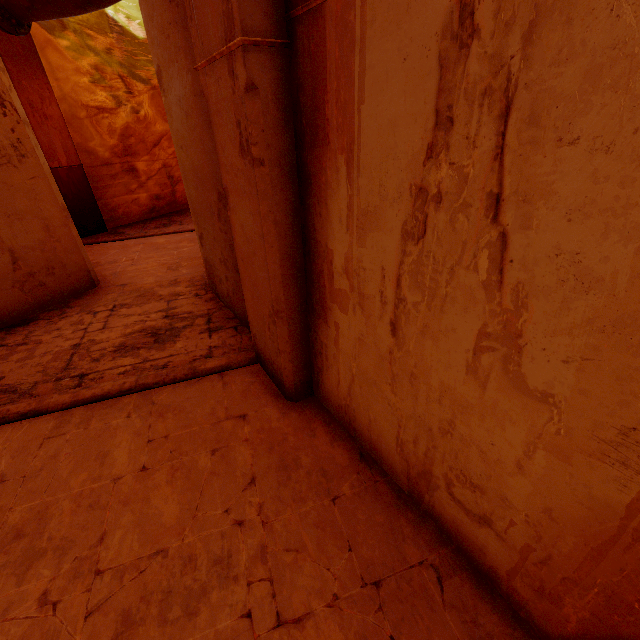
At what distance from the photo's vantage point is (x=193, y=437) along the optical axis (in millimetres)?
3170

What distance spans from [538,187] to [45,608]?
11.8 feet

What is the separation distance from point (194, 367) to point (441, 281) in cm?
336

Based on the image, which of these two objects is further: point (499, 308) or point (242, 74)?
point (242, 74)

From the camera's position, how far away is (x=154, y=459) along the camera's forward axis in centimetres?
298

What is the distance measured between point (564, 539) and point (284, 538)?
1748 mm

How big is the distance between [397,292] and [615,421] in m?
1.11

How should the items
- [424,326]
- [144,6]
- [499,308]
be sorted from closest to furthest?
[499,308] < [424,326] < [144,6]

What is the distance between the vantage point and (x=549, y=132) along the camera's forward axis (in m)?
1.06

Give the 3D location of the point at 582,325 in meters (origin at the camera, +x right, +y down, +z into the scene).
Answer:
(0.95, 0.02, 1.16)

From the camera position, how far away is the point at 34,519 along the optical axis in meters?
2.56

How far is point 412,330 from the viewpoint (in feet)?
6.29

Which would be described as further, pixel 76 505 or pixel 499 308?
pixel 76 505

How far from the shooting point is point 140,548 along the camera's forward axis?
7.70 feet

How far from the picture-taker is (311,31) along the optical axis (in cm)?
181

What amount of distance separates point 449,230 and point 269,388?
2.80m

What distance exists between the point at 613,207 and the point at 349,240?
137cm

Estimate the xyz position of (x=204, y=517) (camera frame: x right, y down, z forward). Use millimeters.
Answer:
(-907, 1550, 2512)

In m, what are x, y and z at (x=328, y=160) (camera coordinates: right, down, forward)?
(0.05, -1.02, 2.05)

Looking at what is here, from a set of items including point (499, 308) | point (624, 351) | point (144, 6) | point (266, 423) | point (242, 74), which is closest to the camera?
point (624, 351)

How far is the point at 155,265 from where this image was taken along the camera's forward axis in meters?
7.29

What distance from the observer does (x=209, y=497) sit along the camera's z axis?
8.68ft

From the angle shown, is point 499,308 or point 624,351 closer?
point 624,351
